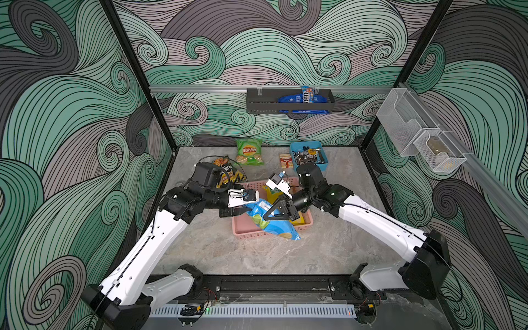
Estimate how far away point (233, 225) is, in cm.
82.5
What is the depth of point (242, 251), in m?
0.839
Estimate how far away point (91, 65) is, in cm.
67.3
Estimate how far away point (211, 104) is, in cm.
105.7
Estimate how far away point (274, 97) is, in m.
0.976
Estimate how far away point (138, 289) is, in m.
0.398
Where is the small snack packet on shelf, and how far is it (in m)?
(308, 91), 0.924 m
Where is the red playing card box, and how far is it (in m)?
(286, 162), 1.135 m
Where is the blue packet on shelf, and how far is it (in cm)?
(294, 98), 94.9 cm
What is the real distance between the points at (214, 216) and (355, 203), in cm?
64.3
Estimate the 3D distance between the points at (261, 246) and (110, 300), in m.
0.572
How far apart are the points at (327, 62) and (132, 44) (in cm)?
84.0
